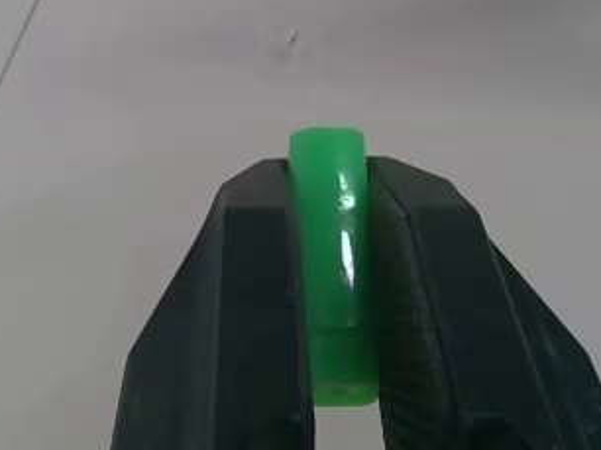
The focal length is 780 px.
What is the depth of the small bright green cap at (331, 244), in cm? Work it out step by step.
True size ~ 3.2 cm
Edges: (325, 129), (341, 406)
Size in the image = sqrt((341 - 325)**2 + (406 - 129)**2) = 277 px
Depth = focal length * true size / size in the image = 780 * 3.2 / 277 = 9.0 cm
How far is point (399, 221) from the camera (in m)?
0.077
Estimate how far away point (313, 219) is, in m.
0.089
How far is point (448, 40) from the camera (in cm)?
24.5
